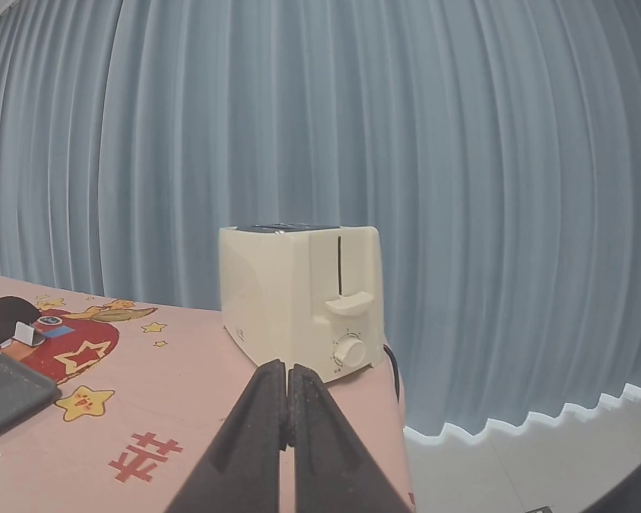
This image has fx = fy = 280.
The range from the camera to the toaster at (301, 293) is 24.9 centimetres.
The point at (418, 295) sits 99.3 centimetres from the camera.
The depth of the point at (126, 333) is 36.7 centimetres.
The distance between the camera and the point at (40, 261) comes out to 113.4 centimetres.
Of the pair the point at (333, 277) and the point at (484, 287), the one farther out is the point at (484, 287).
